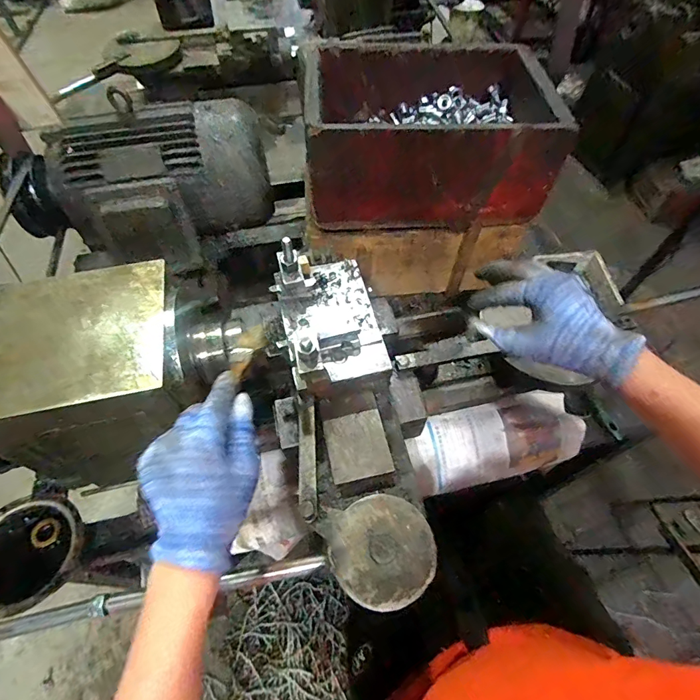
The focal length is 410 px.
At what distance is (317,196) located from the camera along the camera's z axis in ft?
1.935

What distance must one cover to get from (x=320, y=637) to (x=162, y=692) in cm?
94.0

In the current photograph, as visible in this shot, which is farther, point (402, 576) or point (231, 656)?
point (231, 656)

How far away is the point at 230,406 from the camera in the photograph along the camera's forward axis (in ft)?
1.038

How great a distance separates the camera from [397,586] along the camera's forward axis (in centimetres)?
37.9

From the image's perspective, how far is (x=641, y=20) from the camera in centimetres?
165.6

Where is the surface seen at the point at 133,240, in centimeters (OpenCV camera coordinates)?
(-30.7, -15.6, 58.0)

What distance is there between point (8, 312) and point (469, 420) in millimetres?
559

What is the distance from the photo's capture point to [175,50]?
1.098 meters

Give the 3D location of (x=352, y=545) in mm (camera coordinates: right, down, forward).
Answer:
(3, 190, 398)

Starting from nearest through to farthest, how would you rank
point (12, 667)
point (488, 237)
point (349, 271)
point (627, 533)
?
point (349, 271), point (488, 237), point (12, 667), point (627, 533)

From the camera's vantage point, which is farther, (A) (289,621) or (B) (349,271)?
(A) (289,621)

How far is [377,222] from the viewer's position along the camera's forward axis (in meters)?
0.633

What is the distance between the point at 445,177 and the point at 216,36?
0.950 m

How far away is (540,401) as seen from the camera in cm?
62.4

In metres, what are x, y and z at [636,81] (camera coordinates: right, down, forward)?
(1.274, -1.194, 1.820)

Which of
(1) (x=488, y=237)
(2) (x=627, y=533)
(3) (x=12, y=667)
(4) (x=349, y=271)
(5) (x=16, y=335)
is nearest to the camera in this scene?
(5) (x=16, y=335)

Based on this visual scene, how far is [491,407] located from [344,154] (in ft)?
1.341

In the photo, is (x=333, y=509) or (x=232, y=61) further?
(x=232, y=61)

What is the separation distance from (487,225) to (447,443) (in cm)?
35.0

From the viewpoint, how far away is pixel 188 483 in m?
0.276

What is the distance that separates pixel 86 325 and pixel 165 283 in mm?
81

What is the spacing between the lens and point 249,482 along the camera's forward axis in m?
0.297
